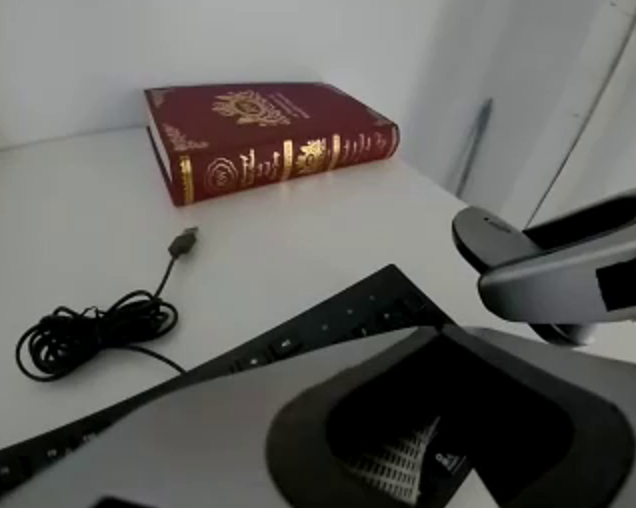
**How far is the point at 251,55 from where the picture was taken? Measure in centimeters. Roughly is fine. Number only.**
37

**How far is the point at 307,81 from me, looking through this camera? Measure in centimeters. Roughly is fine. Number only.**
43

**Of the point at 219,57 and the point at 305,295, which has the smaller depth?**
point at 305,295

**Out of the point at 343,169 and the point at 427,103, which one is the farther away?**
point at 427,103

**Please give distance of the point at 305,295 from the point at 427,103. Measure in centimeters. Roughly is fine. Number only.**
58

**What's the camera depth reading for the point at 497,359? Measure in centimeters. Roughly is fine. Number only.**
8

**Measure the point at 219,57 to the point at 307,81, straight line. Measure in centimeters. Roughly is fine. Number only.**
14

